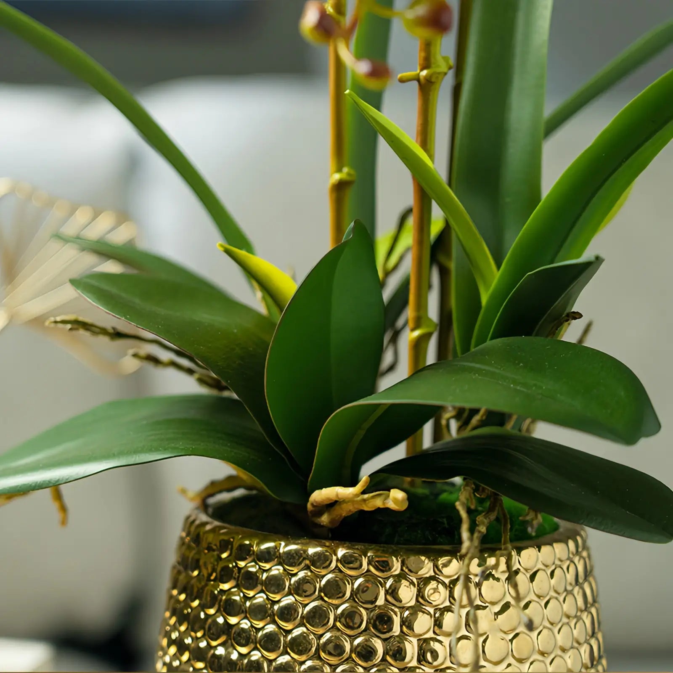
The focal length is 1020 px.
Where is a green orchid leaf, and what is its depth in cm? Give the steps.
Position in the image: (492, 388)
Opposite edges: (322, 430), (634, 377)
Span in pixels = sqrt((634 - 322)^2 + (430 - 377)^2) = 316 px
True span ≈ 9.8 cm
Depth = focal length * true span / span in pixels = 1020 * 9.8 / 316 = 31.6 cm
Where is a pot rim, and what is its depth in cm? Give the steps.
Position in the image: (435, 549)
Opposite edges: (192, 514), (585, 541)
Span in pixels = sqrt((585 - 192)^2 + (541 - 514)^2) = 394 px
True span ≈ 14.9 cm
Depth = focal length * true span / span in pixels = 1020 * 14.9 / 394 = 38.6 cm
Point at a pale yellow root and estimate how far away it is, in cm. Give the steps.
Position in the image: (351, 502)
Opposite edges: (306, 509), (406, 495)
Span in pixels = sqrt((406 - 306)^2 + (509 - 495)^2) = 101 px
True span ≈ 3.6 cm
Depth = focal length * true span / span in pixels = 1020 * 3.6 / 101 = 36.4 cm
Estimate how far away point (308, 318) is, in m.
0.359
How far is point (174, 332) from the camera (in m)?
0.379
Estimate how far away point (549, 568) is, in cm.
37.7
